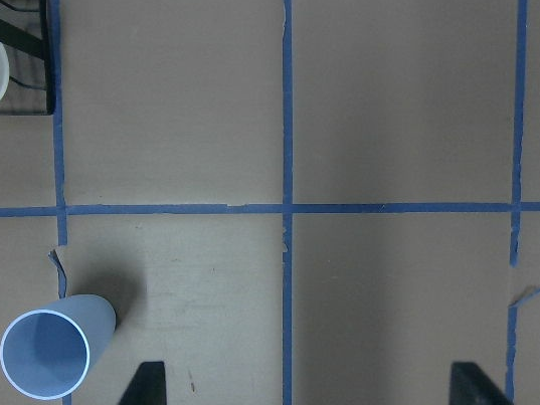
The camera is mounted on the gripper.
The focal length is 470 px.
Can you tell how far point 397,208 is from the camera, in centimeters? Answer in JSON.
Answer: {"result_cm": 48.8}
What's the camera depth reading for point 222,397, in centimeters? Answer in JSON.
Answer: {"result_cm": 50.0}
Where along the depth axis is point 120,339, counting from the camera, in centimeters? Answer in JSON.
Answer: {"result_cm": 49.9}
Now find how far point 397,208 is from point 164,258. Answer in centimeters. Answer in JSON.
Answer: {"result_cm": 25.1}
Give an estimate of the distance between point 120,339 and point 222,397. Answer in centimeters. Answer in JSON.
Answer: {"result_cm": 12.7}
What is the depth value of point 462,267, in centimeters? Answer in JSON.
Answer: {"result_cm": 49.1}
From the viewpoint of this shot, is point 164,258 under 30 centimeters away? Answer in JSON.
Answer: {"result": false}
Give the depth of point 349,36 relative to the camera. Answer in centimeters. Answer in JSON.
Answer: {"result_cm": 47.8}
